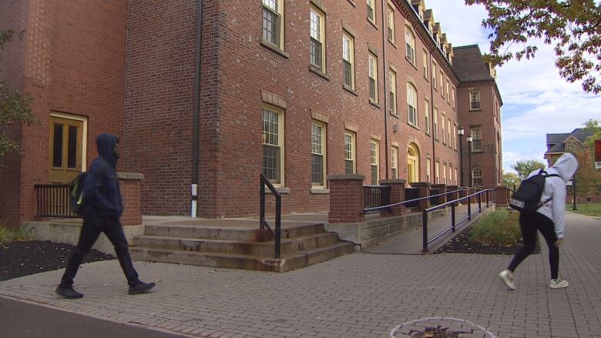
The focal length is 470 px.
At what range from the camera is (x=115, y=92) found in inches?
446

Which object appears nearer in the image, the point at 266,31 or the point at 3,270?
the point at 3,270

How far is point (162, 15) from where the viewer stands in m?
11.1

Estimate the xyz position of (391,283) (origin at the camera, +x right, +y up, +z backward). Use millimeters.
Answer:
(1238, -1556, -6305)

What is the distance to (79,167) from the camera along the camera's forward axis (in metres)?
10.7

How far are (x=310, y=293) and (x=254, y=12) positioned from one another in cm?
803

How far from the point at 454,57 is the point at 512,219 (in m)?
36.8

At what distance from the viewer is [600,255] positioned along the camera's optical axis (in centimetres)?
865

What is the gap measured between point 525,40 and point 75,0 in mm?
10584

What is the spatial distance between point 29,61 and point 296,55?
264 inches

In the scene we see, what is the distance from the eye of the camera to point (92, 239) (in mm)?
5500

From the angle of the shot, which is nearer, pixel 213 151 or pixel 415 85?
pixel 213 151

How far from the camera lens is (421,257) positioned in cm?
860

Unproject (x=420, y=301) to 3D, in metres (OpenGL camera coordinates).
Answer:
(1.36, -1.51, -5.29)

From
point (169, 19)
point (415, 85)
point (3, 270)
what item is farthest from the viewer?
point (415, 85)

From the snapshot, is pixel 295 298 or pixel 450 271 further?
pixel 450 271

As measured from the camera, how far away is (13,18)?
9.71m

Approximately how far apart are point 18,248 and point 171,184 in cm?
325

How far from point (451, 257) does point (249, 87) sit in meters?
5.98

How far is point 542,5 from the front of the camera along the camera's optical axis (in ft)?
32.6

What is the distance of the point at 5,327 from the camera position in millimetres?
4434

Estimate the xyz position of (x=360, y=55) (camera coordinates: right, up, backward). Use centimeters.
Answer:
(227, 431, -1770)

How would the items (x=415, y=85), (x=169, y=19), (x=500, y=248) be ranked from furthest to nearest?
(x=415, y=85) → (x=169, y=19) → (x=500, y=248)
